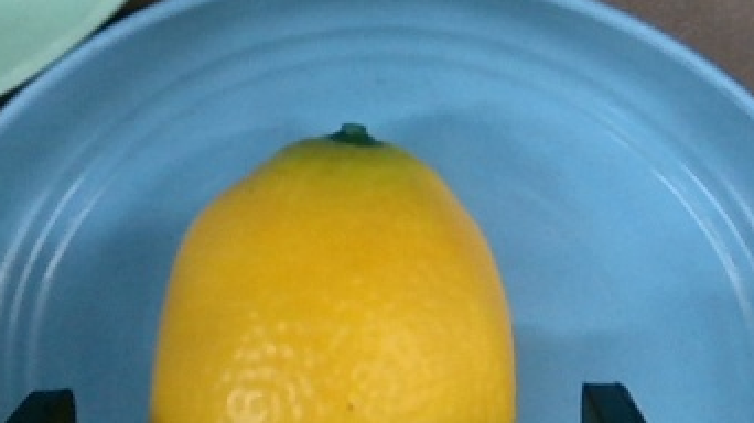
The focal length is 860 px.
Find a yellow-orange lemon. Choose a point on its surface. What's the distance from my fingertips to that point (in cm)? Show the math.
Where the fingertips would meet: pixel (330, 402), depth ~ 16.4 cm
Yellow-orange lemon: pixel (334, 355), depth ~ 12.5 cm
Ahead = object depth - fingertip depth = 12.5 - 16.4 = -3.9 cm
Right of the fingertips ~ 0.3 cm
Down from the fingertips ~ -2.1 cm
Total distance = sqrt(ahead**2 + right**2 + down**2) = sqrt((-3.9)**2 + 0.3**2 + (-2.1)**2) = 4.4 cm
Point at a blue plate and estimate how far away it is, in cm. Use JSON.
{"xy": [713, 223], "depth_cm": 16.5}
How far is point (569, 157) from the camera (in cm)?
16.3
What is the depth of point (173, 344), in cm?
13.6
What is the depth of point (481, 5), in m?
0.152
